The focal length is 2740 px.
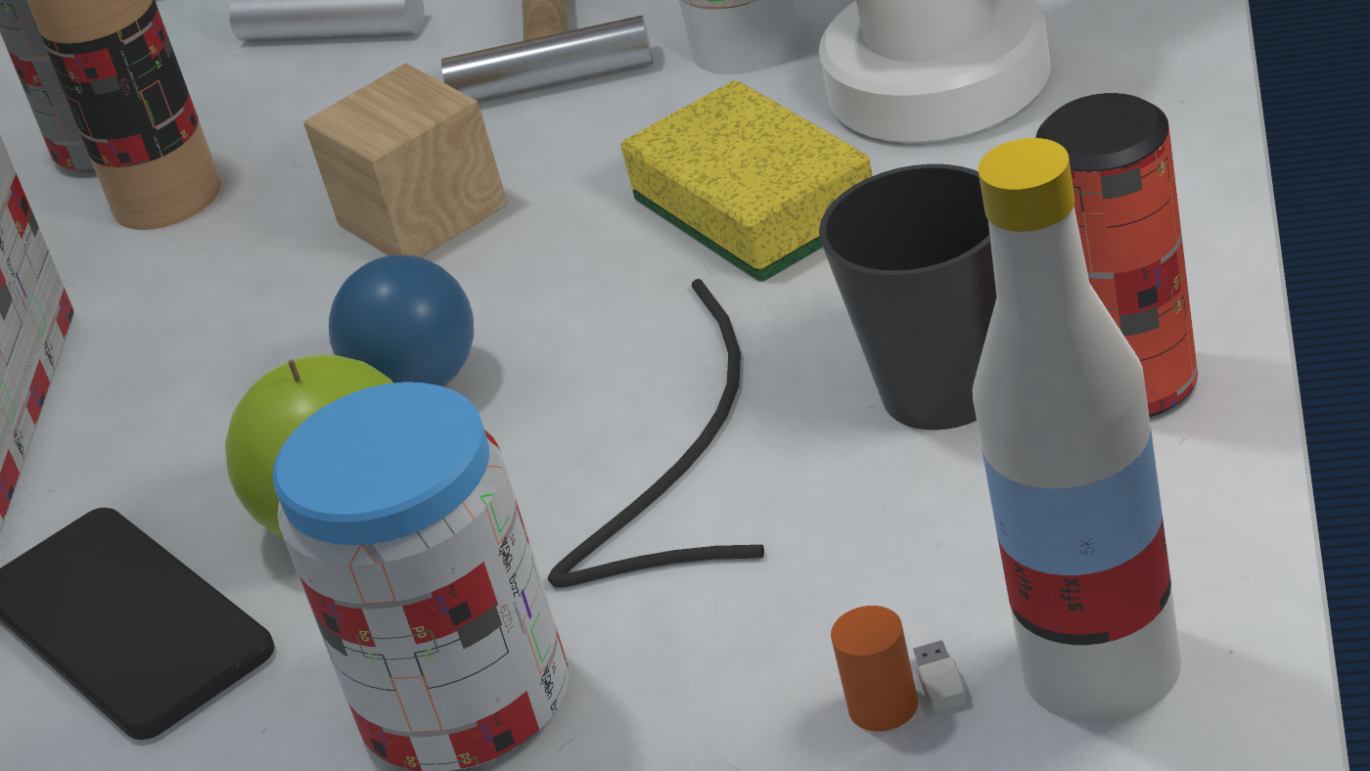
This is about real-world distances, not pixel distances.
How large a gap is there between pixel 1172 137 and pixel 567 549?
37.3 cm

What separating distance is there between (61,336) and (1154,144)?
1.897 feet

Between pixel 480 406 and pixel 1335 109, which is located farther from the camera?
pixel 1335 109

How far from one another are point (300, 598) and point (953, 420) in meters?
0.29

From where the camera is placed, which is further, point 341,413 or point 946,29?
point 946,29

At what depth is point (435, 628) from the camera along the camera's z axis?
101.7cm

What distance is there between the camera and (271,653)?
45.02 inches

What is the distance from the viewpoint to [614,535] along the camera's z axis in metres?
1.16

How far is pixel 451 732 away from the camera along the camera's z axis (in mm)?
1048

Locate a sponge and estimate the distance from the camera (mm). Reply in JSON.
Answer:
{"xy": [743, 176], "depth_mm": 1298}

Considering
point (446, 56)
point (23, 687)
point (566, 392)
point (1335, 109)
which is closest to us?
point (23, 687)

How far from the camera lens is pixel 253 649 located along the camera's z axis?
1138mm

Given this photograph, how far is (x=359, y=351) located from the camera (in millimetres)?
1231

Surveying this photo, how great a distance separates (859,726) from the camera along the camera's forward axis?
1.04 metres

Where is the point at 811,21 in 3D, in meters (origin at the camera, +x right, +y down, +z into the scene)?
(0.068, -0.196, 1.469)

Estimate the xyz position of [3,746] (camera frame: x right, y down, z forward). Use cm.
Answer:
(-28.3, 14.9, 113.5)

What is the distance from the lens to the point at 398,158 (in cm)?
133.1

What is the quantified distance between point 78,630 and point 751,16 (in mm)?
486
